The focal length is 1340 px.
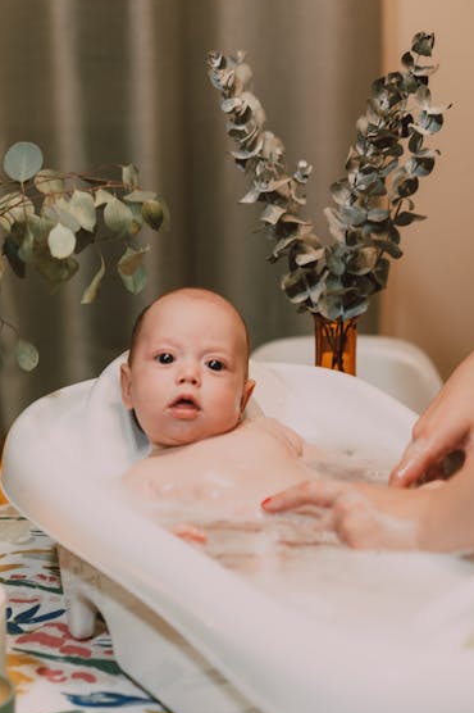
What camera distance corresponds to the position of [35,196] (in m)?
1.85

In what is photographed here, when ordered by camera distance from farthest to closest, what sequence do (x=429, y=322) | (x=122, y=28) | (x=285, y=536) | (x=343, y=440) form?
(x=429, y=322) → (x=122, y=28) → (x=343, y=440) → (x=285, y=536)

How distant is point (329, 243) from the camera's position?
6.54 ft

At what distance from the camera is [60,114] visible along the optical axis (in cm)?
177

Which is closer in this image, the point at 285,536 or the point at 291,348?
the point at 285,536

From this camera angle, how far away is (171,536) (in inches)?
39.6

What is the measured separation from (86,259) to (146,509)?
2.28ft

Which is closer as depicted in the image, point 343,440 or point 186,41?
point 343,440

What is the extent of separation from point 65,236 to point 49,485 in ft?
0.72

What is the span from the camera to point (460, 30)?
2112 mm

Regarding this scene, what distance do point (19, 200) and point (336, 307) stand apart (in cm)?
45

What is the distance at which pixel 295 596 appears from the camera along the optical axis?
101 cm

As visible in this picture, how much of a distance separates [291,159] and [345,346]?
0.48m

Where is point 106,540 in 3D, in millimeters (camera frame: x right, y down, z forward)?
(-101, 143, 1060)

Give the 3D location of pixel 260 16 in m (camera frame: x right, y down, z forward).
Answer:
(0.03, -0.49, 1.92)

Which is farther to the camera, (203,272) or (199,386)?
(203,272)

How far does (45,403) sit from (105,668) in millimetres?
286

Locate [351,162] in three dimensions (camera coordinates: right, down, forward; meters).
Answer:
(0.13, -0.22, 1.51)

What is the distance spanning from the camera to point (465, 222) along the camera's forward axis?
218 cm

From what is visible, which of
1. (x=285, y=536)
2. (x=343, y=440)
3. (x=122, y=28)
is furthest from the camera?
(x=122, y=28)

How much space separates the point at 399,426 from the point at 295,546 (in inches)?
9.8

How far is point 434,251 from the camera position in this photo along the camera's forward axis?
218cm

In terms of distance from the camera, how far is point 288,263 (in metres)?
1.60
